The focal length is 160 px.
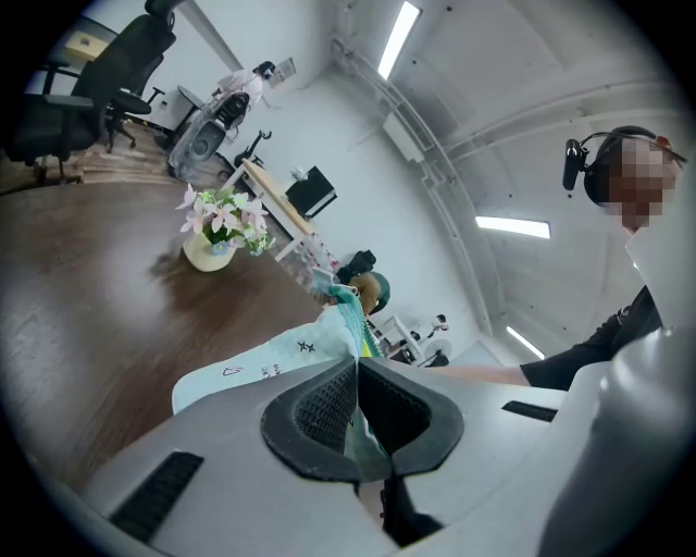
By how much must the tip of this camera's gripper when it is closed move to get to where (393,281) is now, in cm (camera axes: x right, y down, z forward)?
(91.0, 2.5, 363.1)

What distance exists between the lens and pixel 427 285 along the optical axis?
3865mm

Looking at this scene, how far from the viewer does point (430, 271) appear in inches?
147.68

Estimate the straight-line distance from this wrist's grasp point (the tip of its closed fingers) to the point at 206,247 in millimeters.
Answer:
384

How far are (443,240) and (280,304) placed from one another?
3951 mm

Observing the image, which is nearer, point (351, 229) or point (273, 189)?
point (273, 189)

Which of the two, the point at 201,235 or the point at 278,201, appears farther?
the point at 278,201

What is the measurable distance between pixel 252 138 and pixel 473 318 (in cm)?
740.0

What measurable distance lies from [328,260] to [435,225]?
2.497 metres

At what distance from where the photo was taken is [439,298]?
4.028 meters

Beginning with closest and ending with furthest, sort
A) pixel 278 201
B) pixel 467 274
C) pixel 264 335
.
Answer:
1. pixel 264 335
2. pixel 278 201
3. pixel 467 274

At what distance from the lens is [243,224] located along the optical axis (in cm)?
30.7

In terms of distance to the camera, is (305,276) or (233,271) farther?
(305,276)

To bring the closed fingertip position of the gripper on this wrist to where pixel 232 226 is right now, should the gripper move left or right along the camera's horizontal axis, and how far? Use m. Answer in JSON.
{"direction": "left", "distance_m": 0.254}

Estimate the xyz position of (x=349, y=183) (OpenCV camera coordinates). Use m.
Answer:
(-0.076, -1.882, 3.007)

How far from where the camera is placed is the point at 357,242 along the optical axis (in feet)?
11.137

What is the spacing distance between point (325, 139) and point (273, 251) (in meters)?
2.445

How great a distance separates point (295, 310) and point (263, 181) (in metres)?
1.473

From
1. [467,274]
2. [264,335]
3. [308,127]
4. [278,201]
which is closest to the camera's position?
[264,335]

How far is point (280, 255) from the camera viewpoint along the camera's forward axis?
1.596 meters

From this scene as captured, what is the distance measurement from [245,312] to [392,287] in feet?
11.929

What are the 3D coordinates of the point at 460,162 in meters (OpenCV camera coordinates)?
(2.064, -2.228, 2.456)

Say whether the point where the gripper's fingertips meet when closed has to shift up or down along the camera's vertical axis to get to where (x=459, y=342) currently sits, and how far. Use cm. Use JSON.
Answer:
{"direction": "down", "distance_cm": 207.8}

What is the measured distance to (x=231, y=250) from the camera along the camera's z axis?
34.8 cm

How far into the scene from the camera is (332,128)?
258.3cm

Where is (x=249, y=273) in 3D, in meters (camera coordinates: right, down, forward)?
(-0.319, -0.013, 0.457)

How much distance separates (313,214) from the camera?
2128 millimetres
